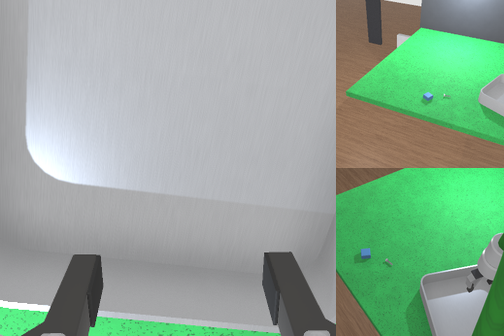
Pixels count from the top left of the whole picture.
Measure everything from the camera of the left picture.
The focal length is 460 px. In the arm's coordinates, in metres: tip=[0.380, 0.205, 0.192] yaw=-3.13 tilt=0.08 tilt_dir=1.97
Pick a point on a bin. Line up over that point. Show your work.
Bin: pixel (188, 97)
Where the gripper would land: (170, 111)
Error right in the picture ≈ 0.011 m
Error up in the picture ≈ 0.009 m
Picture right, in the arm's axes = (cos(yaw), sin(yaw)) = (cos(-3.13), sin(-3.13)) = (-1.000, -0.012)
Picture up, in the arm's axes = (-sin(yaw), cos(yaw)) = (0.012, -1.000)
Move = error right × picture right + error up × picture up = 0.011 × (-1.000, -0.012) + 0.009 × (0.012, -1.000) = (-0.011, -0.009) m
Goal = tip + move = (0.380, 0.205) + (-0.011, -0.009) = (0.369, 0.196) m
Length of the move = √((-0.011)² + (-0.009)²) = 0.014 m
Lined up to begin with (within 0.02 m)? 0.014 < 0.02, so yes
